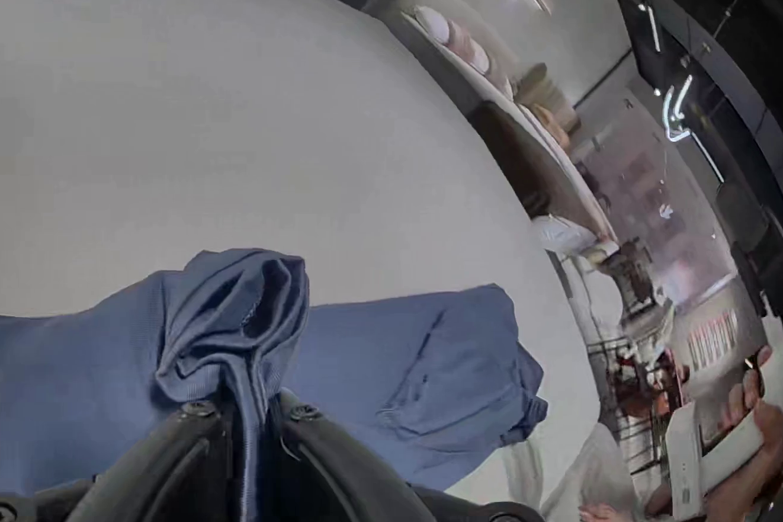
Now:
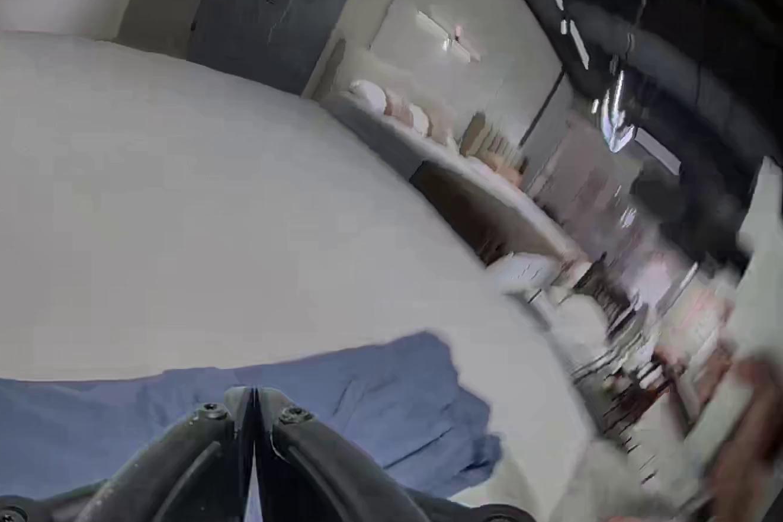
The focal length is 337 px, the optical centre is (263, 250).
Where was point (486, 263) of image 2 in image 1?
[531, 217]
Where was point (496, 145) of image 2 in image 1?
[551, 100]
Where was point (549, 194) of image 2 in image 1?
[593, 164]
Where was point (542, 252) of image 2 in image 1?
[580, 220]
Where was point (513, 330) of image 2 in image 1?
[555, 300]
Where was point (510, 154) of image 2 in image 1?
[563, 113]
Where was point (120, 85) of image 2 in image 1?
out of view
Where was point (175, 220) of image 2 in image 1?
[264, 132]
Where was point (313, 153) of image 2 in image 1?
[388, 76]
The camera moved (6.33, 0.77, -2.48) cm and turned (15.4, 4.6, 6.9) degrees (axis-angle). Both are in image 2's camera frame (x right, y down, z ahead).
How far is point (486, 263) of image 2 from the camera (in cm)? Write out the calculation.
In image 1: (531, 217)
Lens distortion: too large to triangulate
Depth ≈ 150.0 cm
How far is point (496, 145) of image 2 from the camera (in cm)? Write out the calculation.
In image 1: (551, 100)
Lens distortion: too large to triangulate
Depth ≈ 405.9 cm
